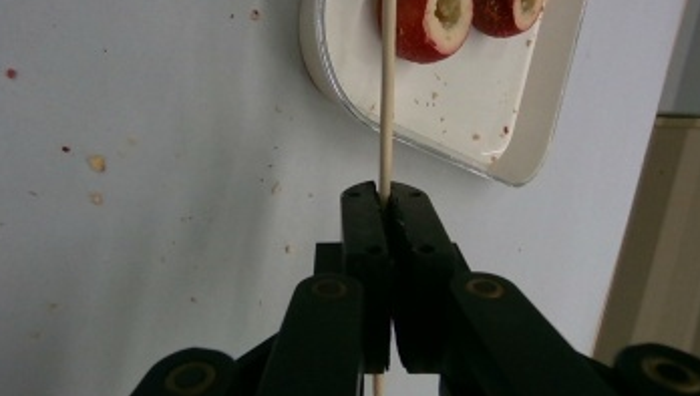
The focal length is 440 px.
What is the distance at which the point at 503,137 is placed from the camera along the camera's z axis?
21.2 cm

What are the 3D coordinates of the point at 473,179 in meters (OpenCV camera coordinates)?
(0.058, -0.009, 0.206)

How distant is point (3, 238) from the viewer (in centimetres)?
8.7

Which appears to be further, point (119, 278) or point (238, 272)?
point (238, 272)

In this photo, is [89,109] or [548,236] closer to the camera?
[89,109]

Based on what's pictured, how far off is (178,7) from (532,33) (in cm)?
17.4

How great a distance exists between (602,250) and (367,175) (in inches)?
11.53

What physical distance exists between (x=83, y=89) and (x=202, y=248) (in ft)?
0.159

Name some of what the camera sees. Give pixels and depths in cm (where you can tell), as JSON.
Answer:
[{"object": "thin wooden skewer", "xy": [387, 71]}, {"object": "white tray", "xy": [461, 91], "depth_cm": 18.1}]

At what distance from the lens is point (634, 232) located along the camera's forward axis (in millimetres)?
1370

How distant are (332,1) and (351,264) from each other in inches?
3.46

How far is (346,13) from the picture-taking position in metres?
0.134

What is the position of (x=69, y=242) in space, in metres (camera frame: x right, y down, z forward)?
(-0.063, 0.010, 0.096)

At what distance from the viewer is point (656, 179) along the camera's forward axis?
1.349 meters

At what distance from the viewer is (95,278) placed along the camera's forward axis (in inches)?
3.97

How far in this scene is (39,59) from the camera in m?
0.086

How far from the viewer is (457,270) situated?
3.13 inches

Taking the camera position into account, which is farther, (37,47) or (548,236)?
(548,236)
